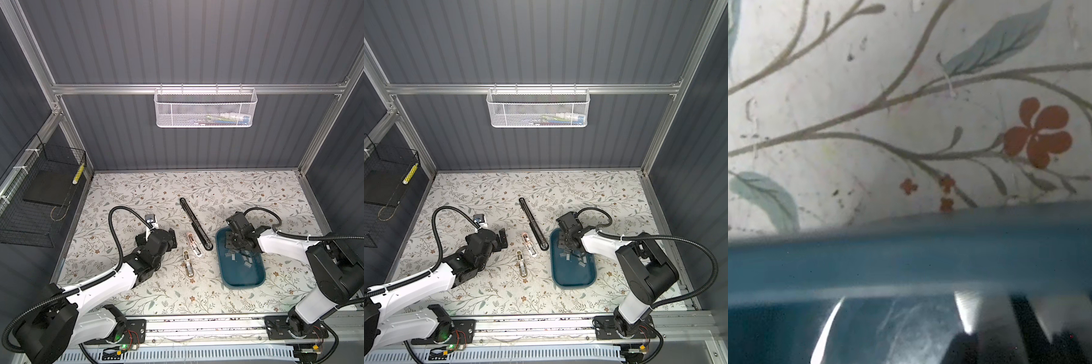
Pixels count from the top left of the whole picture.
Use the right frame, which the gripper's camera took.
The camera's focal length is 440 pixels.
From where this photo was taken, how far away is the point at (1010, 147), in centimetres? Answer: approximately 10.4 cm
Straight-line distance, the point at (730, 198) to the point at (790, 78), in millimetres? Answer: approximately 35 mm
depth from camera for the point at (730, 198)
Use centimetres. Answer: approximately 13.6 cm
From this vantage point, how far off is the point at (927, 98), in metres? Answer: approximately 0.110 m
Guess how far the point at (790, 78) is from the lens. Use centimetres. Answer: approximately 12.4 cm
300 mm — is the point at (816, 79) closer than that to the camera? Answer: yes
